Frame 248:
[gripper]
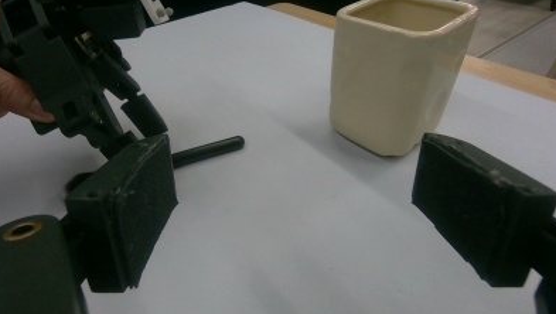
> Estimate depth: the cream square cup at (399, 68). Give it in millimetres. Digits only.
210
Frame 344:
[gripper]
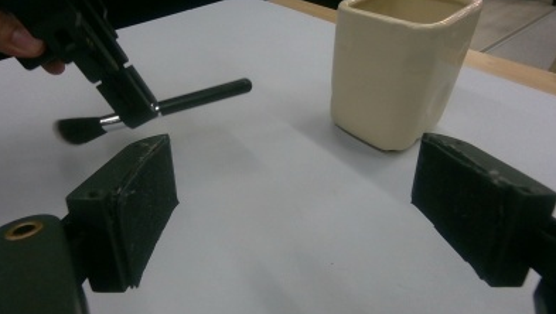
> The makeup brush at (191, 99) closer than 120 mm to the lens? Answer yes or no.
no
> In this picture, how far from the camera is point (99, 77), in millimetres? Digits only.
197
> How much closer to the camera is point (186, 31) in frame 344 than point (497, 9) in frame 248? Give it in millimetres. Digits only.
2071
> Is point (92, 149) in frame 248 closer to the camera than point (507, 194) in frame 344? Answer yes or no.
no
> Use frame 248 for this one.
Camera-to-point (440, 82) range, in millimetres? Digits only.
230
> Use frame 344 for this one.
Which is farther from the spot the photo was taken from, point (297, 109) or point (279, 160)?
point (297, 109)
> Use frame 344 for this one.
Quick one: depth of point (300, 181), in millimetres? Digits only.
243
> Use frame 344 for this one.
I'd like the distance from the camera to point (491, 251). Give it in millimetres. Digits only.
73
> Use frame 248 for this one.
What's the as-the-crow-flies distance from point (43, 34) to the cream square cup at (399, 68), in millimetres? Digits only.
215
